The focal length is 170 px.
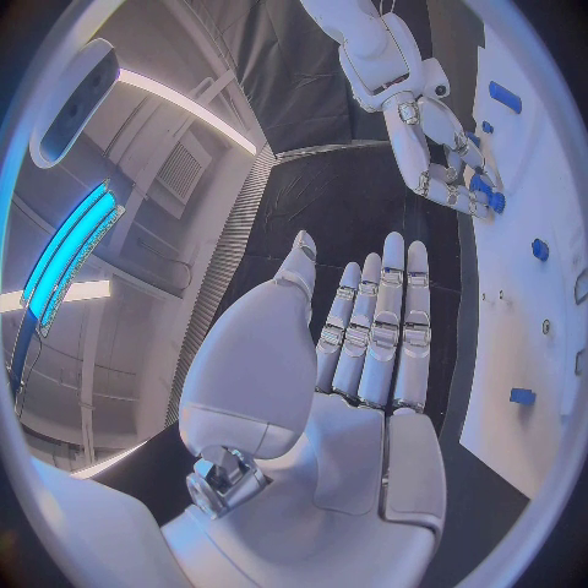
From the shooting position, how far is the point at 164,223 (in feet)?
5.469

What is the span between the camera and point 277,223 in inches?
44.77

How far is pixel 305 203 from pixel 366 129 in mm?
678

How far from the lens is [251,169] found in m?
1.591

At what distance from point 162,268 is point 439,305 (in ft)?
8.553

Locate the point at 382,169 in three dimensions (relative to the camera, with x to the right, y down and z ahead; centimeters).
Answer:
(53.7, -62.9, 83.5)

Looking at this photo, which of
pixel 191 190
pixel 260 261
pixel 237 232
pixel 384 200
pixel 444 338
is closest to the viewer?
pixel 444 338

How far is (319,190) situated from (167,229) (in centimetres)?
196.4

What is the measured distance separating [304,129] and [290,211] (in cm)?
57.2

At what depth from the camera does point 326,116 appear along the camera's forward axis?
0.911 m

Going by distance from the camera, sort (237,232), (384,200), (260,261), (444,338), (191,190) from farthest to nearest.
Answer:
(191,190) → (237,232) → (260,261) → (384,200) → (444,338)

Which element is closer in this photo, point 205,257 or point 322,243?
point 322,243

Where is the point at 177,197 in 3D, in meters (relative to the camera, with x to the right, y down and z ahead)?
(-1.574, -1.037, 1.707)

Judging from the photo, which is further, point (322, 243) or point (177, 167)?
point (177, 167)

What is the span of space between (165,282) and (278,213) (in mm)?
1652

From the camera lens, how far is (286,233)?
1.072m

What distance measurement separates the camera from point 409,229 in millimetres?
683

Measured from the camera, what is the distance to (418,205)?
680 mm

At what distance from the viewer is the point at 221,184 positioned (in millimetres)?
1919

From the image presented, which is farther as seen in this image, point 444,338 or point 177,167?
point 177,167

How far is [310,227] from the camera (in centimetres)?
98.0

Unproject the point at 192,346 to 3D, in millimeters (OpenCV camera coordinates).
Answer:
(-985, 382, 1370)

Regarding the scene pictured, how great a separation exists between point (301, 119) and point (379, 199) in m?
0.772
